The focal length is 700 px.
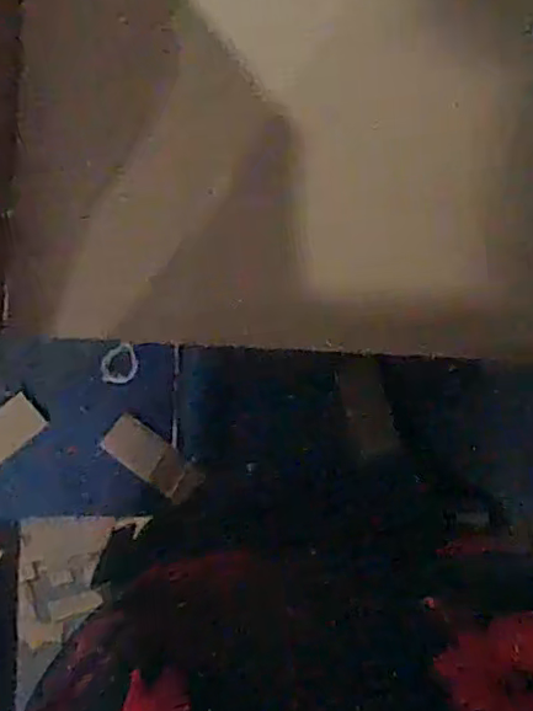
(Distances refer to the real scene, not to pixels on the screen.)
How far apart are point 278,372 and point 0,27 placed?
1.025 ft

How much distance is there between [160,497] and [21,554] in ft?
0.406

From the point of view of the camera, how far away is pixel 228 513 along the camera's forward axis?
1.928 ft

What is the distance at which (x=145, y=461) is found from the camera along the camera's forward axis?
1.945 ft

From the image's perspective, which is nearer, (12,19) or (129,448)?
(12,19)

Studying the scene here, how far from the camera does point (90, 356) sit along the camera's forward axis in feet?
1.918

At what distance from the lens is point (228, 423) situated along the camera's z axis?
58.9cm

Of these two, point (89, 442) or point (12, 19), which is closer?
point (12, 19)

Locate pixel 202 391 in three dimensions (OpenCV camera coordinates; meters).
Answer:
(-0.053, 0.031, 0.591)

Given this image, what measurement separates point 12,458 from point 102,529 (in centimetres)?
9.4

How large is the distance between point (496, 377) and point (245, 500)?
9.13 inches

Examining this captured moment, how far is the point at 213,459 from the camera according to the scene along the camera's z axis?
59.1cm

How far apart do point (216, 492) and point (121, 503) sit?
80mm

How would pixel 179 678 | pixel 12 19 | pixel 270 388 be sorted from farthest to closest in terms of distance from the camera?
pixel 270 388 > pixel 12 19 > pixel 179 678

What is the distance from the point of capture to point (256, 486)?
23.03 inches

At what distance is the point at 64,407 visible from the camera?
592 millimetres

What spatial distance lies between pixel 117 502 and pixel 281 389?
16.7 centimetres

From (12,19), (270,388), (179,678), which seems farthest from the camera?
(270,388)

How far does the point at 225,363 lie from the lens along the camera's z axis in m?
0.586

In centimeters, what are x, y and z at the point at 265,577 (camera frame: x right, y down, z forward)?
(-0.1, 18.3, 57.3)

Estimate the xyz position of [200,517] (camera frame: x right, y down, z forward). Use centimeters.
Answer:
(-5.5, 13.6, 59.0)

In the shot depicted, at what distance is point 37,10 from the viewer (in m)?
0.378

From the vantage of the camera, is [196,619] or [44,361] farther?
[44,361]
